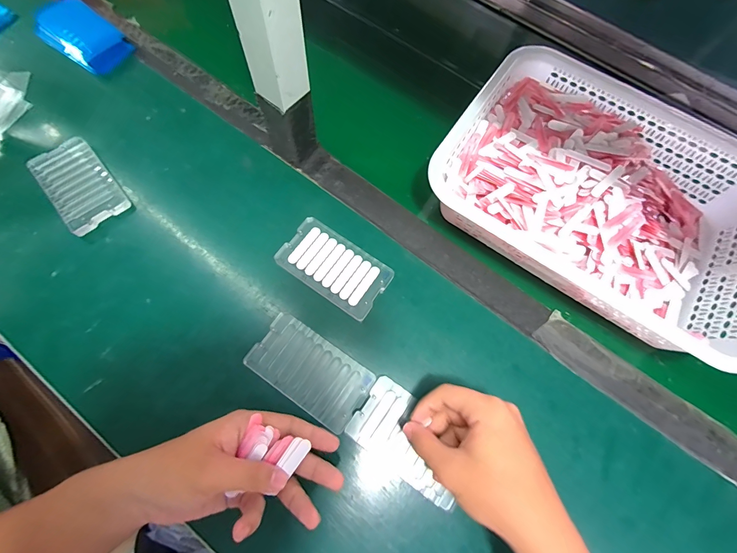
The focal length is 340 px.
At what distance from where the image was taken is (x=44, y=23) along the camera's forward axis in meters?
0.484

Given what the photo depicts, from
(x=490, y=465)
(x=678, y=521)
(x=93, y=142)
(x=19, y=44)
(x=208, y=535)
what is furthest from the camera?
(x=19, y=44)

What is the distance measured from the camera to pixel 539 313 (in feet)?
1.267

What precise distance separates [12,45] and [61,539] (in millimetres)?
638

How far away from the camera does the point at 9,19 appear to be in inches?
19.70

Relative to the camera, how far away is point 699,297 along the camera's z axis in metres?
0.392

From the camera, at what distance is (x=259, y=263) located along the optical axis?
38.9 centimetres

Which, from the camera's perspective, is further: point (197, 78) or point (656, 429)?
point (197, 78)

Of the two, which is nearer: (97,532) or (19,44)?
(97,532)

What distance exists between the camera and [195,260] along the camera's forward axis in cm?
39.3

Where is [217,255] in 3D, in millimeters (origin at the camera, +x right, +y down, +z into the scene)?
(-175, -24, 396)

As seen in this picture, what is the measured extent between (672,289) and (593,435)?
199 mm

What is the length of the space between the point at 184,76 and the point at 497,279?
505mm

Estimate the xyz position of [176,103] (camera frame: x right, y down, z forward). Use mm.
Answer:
(-261, -235, 464)

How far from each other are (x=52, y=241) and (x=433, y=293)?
0.436 metres

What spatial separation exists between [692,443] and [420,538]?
295 millimetres

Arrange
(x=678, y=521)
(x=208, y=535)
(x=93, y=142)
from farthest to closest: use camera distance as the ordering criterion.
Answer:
(x=93, y=142)
(x=678, y=521)
(x=208, y=535)

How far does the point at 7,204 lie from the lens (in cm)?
40.3

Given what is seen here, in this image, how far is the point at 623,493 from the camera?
33.6cm

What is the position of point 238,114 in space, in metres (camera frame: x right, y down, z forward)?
(-0.176, -0.220, 0.463)

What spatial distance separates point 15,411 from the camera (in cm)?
55.9

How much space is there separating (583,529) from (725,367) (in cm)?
20.1
